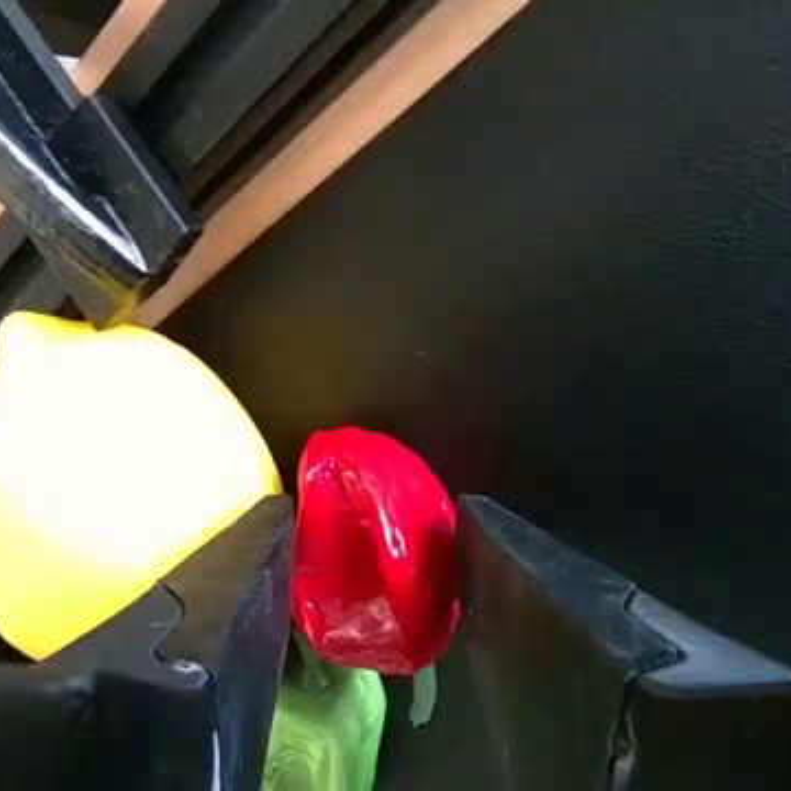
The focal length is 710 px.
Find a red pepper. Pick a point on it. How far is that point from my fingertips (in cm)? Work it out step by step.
Where the fingertips would meet: at (380, 527), depth ≈ 11.0 cm
Red pepper: at (374, 559), depth ≈ 10.8 cm
Forward = object depth - fingertip depth = 10.8 - 11.0 = -0.2 cm
Right of the fingertips ≈ -0.1 cm
Down from the fingertips ≈ 0.5 cm
Total distance = sqrt(forward^2 + right^2 + down^2) = sqrt((-0.2)^2 + (-0.1)^2 + 0.5^2) = 0.5 cm
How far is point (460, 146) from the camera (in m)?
0.099
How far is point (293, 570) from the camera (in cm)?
10.5
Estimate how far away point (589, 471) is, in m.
0.105
